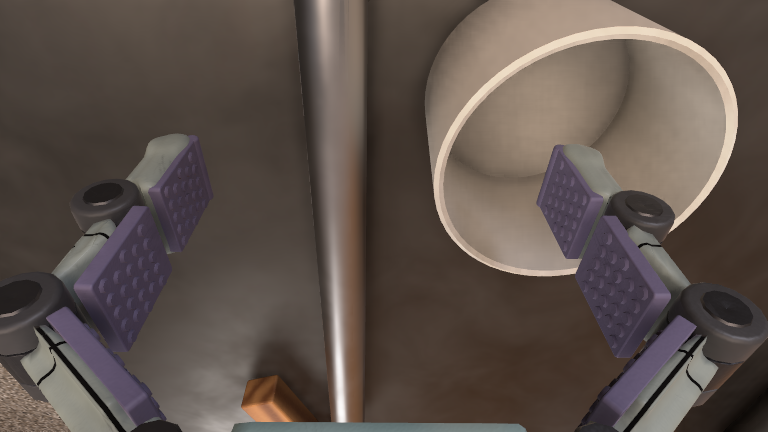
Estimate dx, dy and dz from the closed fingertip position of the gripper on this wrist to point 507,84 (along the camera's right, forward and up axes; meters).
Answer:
(0.053, 0.041, 0.039)

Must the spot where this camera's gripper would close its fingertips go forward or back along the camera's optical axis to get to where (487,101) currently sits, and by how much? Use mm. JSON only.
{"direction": "forward", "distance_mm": 45}

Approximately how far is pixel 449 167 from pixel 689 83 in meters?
0.086

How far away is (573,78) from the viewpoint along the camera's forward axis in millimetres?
179

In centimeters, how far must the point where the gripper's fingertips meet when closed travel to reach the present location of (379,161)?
7.1

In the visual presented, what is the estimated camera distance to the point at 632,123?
17.8 centimetres

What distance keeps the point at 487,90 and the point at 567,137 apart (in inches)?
3.69

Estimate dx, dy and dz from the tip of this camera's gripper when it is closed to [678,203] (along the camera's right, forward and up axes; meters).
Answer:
(0.102, 0.010, -0.011)

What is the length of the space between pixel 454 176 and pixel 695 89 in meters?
0.086

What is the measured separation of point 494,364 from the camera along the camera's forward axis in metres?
0.318

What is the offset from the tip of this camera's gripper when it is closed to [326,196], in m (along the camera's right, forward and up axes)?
(-0.023, 0.052, -0.006)

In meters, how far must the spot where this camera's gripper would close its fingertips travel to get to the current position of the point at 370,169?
0.074

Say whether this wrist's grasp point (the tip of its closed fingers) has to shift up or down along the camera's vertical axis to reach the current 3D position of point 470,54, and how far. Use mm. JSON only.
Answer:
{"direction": "up", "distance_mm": 36}

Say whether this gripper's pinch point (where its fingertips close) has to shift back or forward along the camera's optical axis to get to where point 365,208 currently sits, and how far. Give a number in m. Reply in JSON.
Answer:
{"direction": "forward", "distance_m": 0.070}

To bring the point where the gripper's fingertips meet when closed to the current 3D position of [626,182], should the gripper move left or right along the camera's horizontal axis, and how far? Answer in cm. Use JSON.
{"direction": "right", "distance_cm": 9.7}

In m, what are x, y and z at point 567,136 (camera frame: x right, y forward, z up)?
(0.081, 0.195, 0.035)

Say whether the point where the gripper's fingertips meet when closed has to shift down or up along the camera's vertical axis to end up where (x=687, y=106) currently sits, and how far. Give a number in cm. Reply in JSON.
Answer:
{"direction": "up", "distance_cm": 2.1}

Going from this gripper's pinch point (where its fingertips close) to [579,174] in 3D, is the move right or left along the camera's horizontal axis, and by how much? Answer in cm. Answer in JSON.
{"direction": "right", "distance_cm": 5.6}

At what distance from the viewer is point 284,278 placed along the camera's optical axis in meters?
0.260

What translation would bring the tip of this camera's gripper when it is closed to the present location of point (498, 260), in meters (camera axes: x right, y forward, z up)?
(0.044, 0.023, -0.031)
